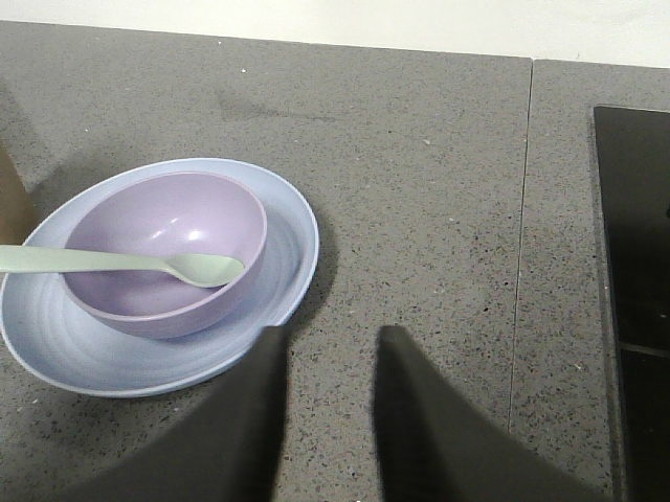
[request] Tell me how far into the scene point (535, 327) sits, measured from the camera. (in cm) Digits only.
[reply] 33.5
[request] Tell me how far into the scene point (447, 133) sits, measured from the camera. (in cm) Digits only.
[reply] 50.5
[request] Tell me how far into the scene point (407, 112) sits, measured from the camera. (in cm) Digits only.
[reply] 54.0
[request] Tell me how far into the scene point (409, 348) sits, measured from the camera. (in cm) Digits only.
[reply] 10.3
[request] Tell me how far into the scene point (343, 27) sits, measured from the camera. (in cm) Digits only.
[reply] 62.9
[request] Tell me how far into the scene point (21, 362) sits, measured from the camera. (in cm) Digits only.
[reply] 31.5
